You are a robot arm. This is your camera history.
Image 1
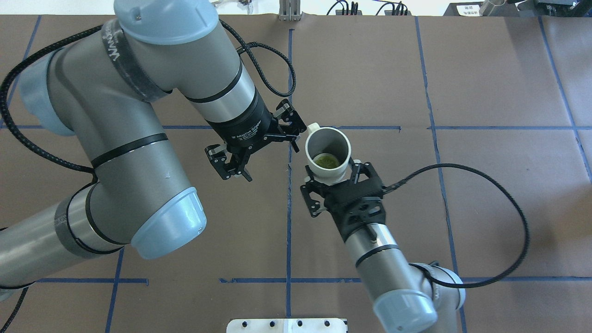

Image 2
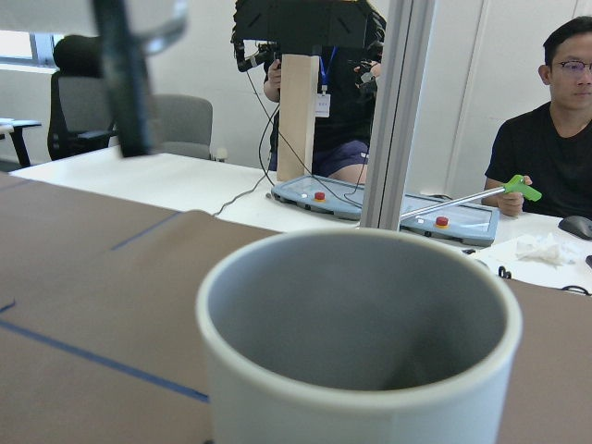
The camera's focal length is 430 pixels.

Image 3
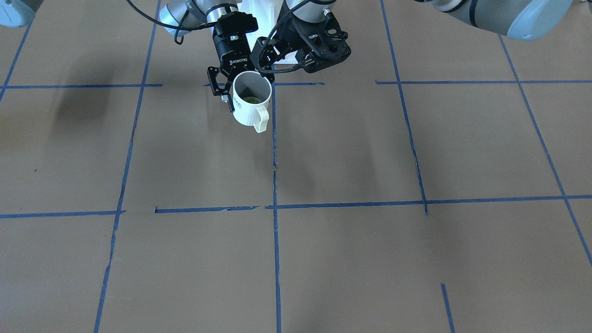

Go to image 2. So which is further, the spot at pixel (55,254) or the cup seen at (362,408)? spot at pixel (55,254)
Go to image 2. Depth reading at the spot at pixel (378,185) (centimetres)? 66.3
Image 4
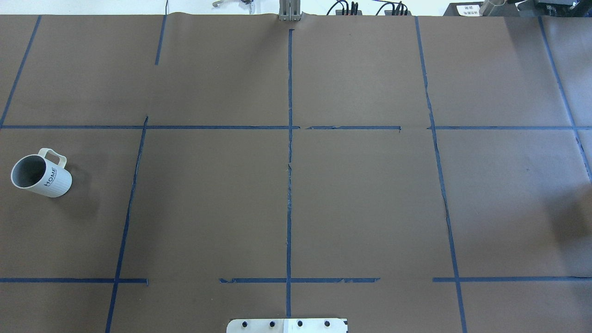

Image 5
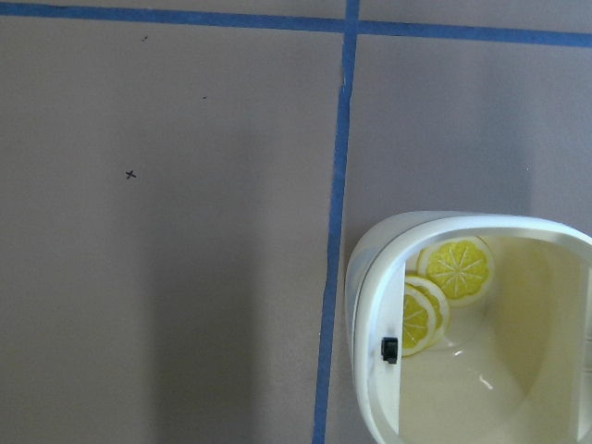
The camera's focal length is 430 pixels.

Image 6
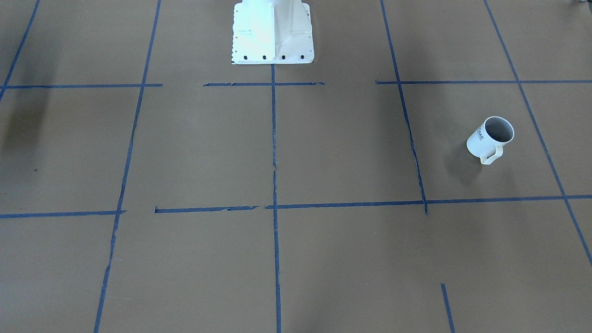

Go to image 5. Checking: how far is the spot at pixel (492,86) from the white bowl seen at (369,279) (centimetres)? 21.1
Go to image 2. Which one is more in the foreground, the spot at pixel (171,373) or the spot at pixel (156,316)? spot at pixel (171,373)
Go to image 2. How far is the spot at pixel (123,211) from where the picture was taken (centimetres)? 84.2
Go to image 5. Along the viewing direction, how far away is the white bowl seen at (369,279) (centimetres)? 20.8
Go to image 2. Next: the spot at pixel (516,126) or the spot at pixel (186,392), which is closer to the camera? spot at pixel (186,392)
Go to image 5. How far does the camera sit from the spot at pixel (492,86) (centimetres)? 32.7
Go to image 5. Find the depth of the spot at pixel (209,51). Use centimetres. 33.3
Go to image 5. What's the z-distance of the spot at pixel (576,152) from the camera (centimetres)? 32.8
